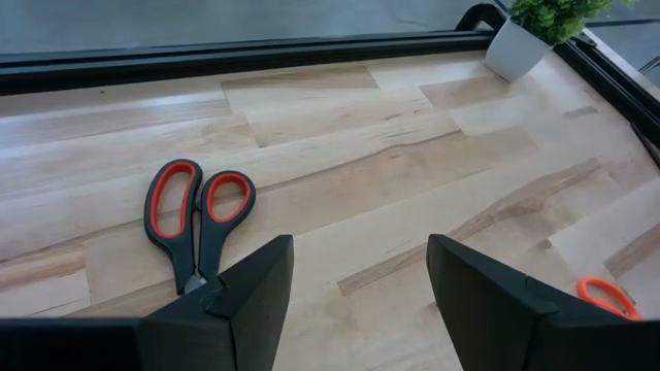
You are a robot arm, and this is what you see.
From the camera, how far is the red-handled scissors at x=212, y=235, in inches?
It's roughly 9.1 in from the lens.

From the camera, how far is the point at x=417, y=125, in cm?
That's 37.1 cm.

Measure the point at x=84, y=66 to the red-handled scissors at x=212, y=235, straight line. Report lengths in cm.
Roughly 18.6 cm.

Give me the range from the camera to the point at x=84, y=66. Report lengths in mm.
It's about 273 mm away.

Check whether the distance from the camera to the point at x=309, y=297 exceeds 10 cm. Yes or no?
Yes.

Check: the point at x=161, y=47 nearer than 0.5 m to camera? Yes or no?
Yes.

